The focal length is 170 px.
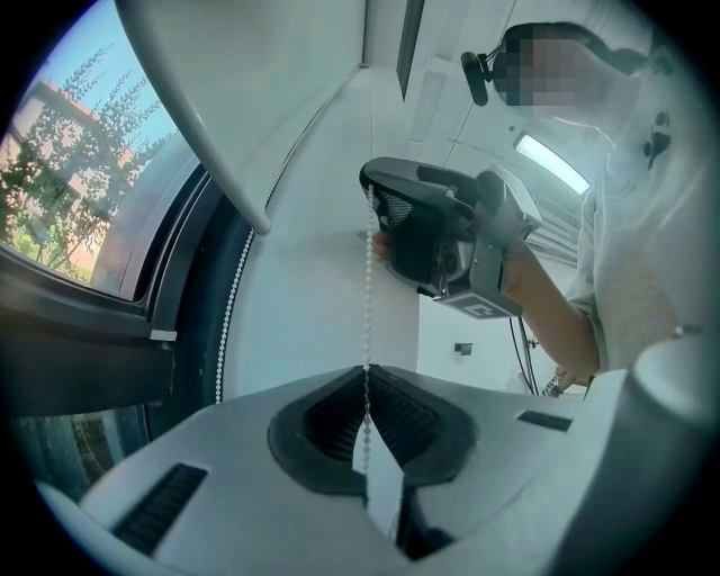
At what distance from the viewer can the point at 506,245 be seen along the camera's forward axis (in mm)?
109

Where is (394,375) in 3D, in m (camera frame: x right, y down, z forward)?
(0.019, 0.051, 0.090)

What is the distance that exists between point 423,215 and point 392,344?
0.435 feet

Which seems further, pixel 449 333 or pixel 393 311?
pixel 449 333

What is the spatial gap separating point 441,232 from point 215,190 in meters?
0.27

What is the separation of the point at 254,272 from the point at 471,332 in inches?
80.55

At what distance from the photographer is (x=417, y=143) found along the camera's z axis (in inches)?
48.83

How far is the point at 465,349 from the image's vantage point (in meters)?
1.54

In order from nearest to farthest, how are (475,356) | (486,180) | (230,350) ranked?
1. (486,180)
2. (230,350)
3. (475,356)

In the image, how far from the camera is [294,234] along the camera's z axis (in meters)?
0.21

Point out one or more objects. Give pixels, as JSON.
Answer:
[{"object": "bead chain", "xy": [368, 280]}]

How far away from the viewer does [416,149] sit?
1.34 metres

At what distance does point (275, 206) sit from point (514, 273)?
0.989ft

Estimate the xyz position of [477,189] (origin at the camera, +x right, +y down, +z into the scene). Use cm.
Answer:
(9.7, -8.2, 11.5)

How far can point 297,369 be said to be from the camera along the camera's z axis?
0.552 feet

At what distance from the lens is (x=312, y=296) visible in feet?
0.62

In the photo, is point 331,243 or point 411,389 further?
point 331,243

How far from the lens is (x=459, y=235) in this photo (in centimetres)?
13.7
